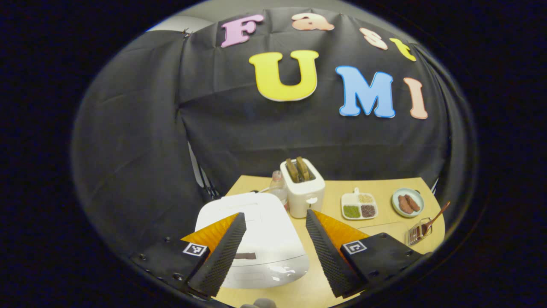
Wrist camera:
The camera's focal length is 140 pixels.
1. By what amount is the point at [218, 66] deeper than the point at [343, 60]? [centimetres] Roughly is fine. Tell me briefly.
By about 11 cm.
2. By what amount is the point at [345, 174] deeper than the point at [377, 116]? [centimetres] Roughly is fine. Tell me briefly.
By about 21 cm.
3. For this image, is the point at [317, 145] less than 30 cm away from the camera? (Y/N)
N
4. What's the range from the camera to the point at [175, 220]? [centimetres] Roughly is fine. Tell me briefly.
Roughly 64 cm.
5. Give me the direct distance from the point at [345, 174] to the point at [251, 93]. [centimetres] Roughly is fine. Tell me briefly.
Around 74 cm, point to point.
